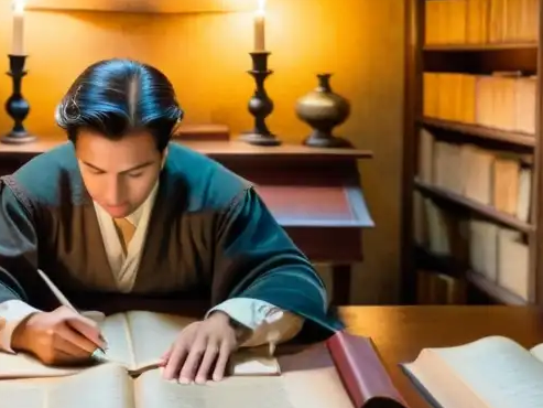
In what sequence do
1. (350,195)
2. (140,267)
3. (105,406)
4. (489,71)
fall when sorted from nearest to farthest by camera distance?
(105,406) → (140,267) → (350,195) → (489,71)

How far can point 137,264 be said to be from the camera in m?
1.70

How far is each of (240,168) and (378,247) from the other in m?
0.96

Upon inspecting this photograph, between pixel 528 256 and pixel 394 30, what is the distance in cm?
113

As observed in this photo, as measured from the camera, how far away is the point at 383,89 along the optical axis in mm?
3747

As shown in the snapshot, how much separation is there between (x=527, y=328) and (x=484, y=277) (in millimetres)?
1727

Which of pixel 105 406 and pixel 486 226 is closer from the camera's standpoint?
pixel 105 406

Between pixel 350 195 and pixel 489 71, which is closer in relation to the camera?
pixel 350 195

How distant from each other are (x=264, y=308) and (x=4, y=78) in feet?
7.97

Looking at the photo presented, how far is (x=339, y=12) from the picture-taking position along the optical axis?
3689 mm

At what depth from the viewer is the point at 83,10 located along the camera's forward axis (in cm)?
356

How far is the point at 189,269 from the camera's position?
1726mm

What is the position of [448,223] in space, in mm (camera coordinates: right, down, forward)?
(627, 64, 3547)

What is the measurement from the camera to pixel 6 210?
163cm

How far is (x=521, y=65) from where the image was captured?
3.36 m

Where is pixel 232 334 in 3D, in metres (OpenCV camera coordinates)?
(-0.05, 0.18, 1.35)

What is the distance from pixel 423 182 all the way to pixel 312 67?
598mm

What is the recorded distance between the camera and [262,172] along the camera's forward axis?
3074 mm

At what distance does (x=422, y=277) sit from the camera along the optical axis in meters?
3.71

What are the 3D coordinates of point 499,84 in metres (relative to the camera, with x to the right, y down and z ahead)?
(0.70, -0.37, 3.07)

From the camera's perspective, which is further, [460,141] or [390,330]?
[460,141]

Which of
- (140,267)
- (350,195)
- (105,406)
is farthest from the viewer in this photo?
(350,195)

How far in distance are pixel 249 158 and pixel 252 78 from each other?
71cm
